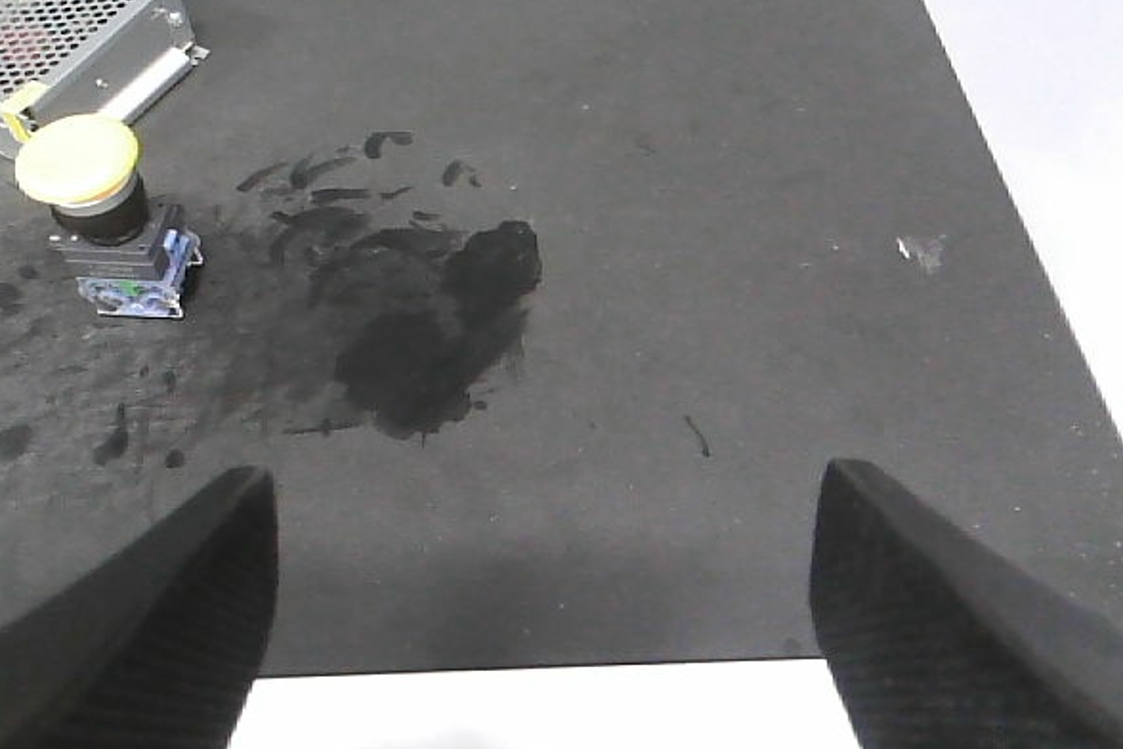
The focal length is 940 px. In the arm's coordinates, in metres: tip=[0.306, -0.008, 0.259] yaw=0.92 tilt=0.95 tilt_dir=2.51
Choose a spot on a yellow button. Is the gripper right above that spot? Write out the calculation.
Yellow button: at (79, 159)
Where the gripper would land: (545, 739)
Gap right in the image ≈ -0.155 m
Gap up in the image ≈ 0.169 m
Image right, in the arm's axes = (cos(yaw), sin(yaw)) = (cos(0.92), sin(0.92)) = (0.606, 0.796)
Image up, in the arm's axes = (-sin(yaw), cos(yaw)) = (-0.796, 0.606)
Move = gap right · image right + gap up · image up = -0.155 · (0.606, 0.796) + 0.169 · (-0.796, 0.606) = (-0.228, -0.021) m
Target = tip + move = (0.306, -0.008) + (-0.228, -0.021) = (0.078, -0.029) m
Length of the move = √((-0.228)² + (-0.021)²) = 0.229 m
Lined up (within 0.02 m)? 0.229 ≥ 0.02, so no
